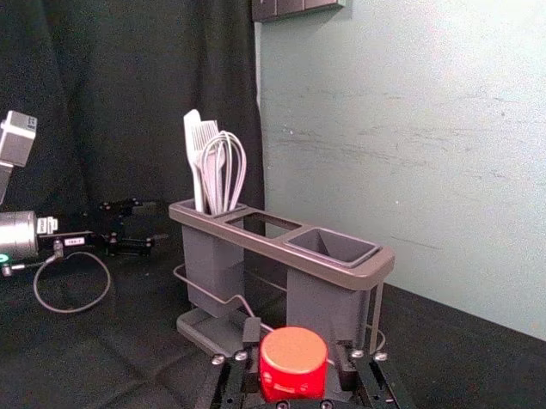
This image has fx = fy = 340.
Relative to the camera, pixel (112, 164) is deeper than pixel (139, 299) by 0.386 metres.
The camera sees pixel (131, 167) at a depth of 0.886 metres.
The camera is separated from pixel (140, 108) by 0.853 metres.
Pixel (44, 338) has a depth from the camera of 0.401 metres.
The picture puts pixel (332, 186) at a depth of 0.900 metres.
